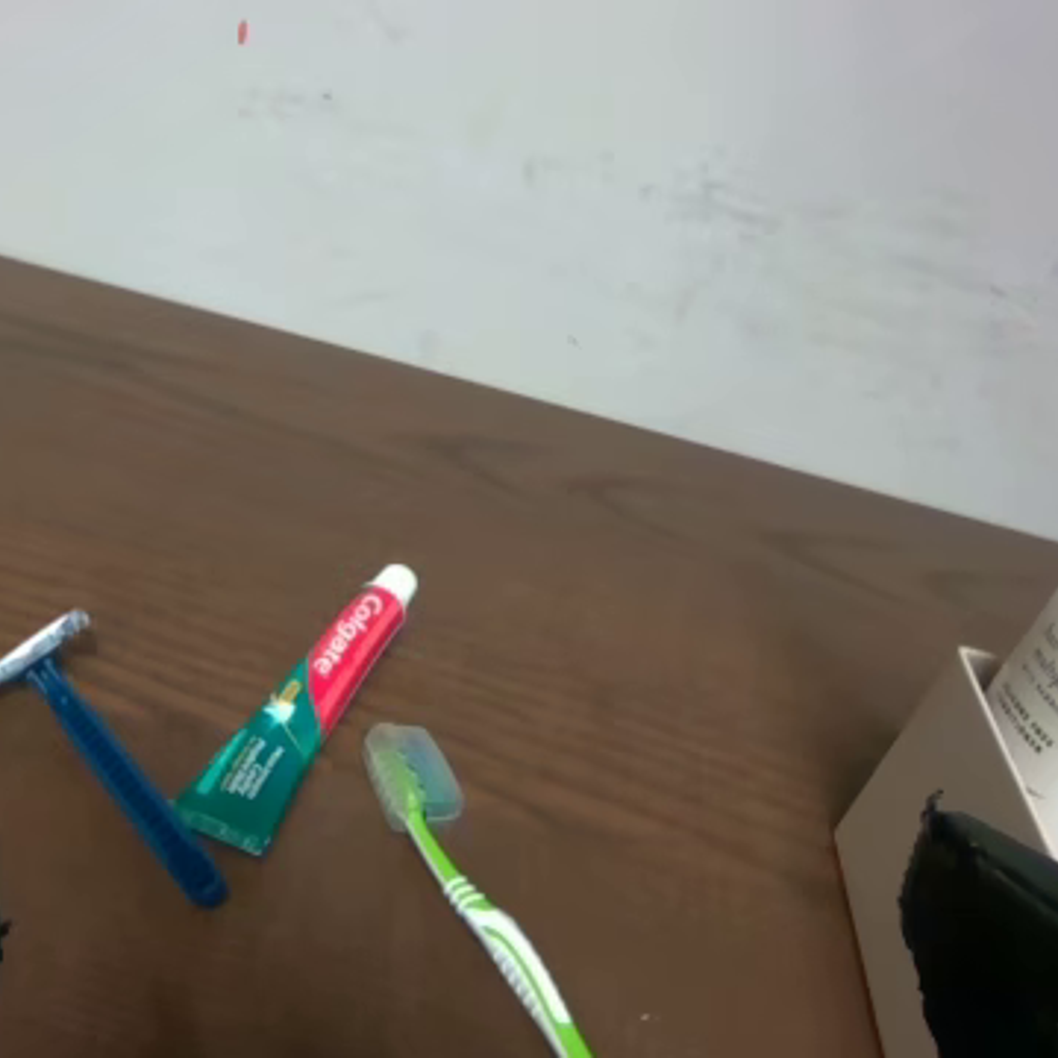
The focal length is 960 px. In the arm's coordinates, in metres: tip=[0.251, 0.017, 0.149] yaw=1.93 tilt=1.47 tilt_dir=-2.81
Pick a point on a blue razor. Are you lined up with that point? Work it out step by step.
Blue razor: at (113, 756)
Going straight down, the gripper lands: below the picture
Gap right in the picture ≈ -0.063 m
Gap up in the picture ≈ 0.152 m
Picture right, in the arm's axes = (cos(yaw), sin(yaw)) = (cos(1.93), sin(1.93)) = (-0.352, 0.936)
Picture up, in the arm's axes = (-sin(yaw), cos(yaw)) = (-0.936, -0.352)
Move = gap right × picture right + gap up × picture up = -0.063 × (-0.352, 0.936) + 0.152 × (-0.936, -0.352) = (-0.120, -0.112) m
Target = tip + move = (0.251, 0.017) + (-0.120, -0.112) = (0.131, -0.095) m
Distance to move = √((-0.120)² + (-0.112)²) = 0.164 m
Lined up (within 0.02 m)? 0.164 ≥ 0.02, so no
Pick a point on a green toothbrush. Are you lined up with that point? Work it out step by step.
Green toothbrush: at (480, 912)
Going straight down, the gripper lands: below the picture
Gap right in the picture ≈ 0.055 m
Gap up in the picture ≈ 0.114 m
Picture right, in the arm's axes = (cos(yaw), sin(yaw)) = (cos(1.93), sin(1.93)) = (-0.352, 0.936)
Picture up, in the arm's axes = (-sin(yaw), cos(yaw)) = (-0.936, -0.352)
Move = gap right × picture right + gap up × picture up = 0.055 × (-0.352, 0.936) + 0.114 × (-0.936, -0.352) = (-0.126, 0.011) m
Target = tip + move = (0.251, 0.017) + (-0.126, 0.011) = (0.125, 0.028) m
Distance to move = √((-0.126)² + 0.011²) = 0.126 m
Lined up (within 0.02 m)? 0.126 ≥ 0.02, so no
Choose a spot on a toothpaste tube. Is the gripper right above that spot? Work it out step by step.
Toothpaste tube: at (304, 715)
Going straight down, the gripper lands: below the picture
Gap right in the picture ≈ -0.007 m
Gap up in the picture ≈ 0.176 m
Picture right, in the arm's axes = (cos(yaw), sin(yaw)) = (cos(1.93), sin(1.93)) = (-0.352, 0.936)
Picture up, in the arm's axes = (-sin(yaw), cos(yaw)) = (-0.936, -0.352)
Move = gap right × picture right + gap up × picture up = -0.007 × (-0.352, 0.936) + 0.176 × (-0.936, -0.352) = (-0.162, -0.069) m
Target = tip + move = (0.251, 0.017) + (-0.162, -0.069) = (0.089, -0.052) m
Distance to move = √((-0.162)² + (-0.069)²) = 0.176 m
Lined up (within 0.02 m)? 0.176 ≥ 0.02, so no
